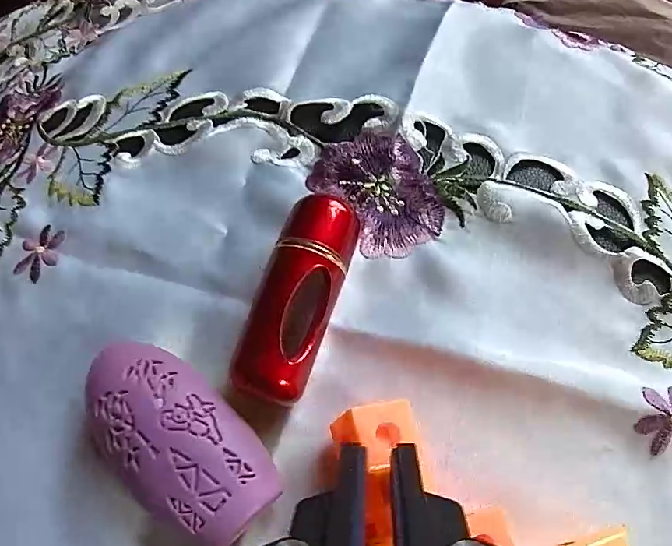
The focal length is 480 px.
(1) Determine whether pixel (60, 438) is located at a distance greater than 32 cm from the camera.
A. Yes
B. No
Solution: B.
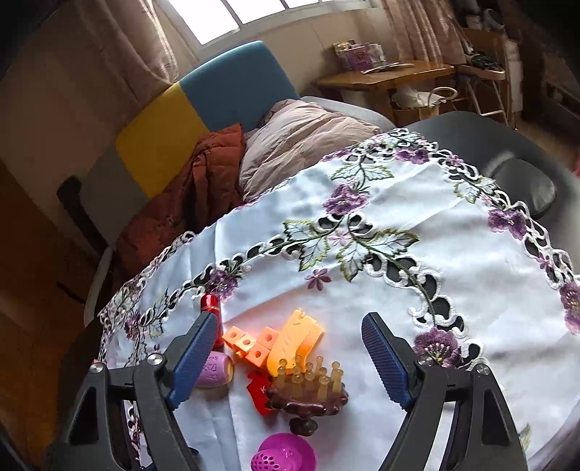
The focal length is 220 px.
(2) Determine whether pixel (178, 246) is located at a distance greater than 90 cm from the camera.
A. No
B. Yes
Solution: A.
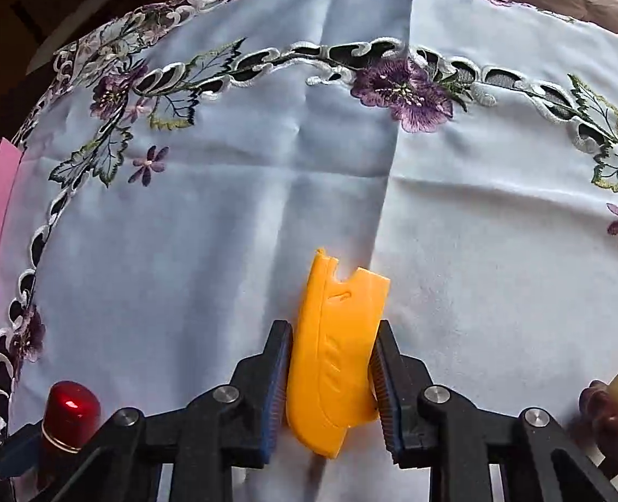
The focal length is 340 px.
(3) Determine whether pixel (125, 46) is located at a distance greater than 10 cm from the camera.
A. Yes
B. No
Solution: A.
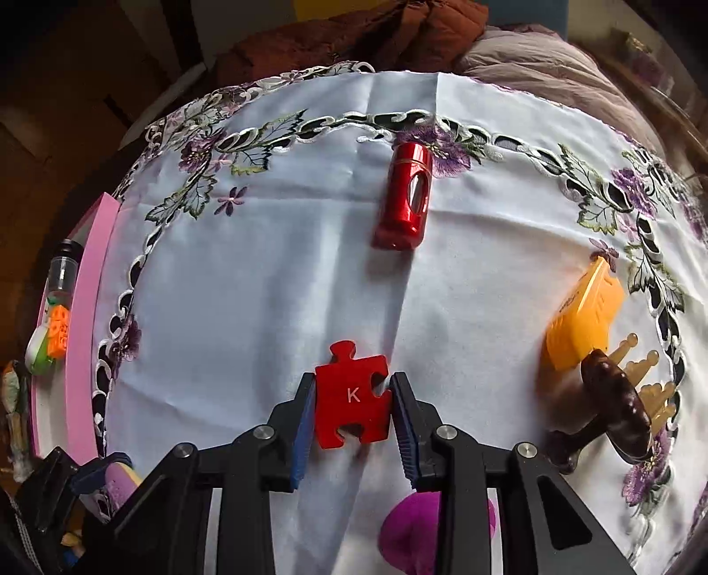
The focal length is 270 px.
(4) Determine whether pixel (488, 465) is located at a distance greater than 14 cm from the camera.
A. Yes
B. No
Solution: B.
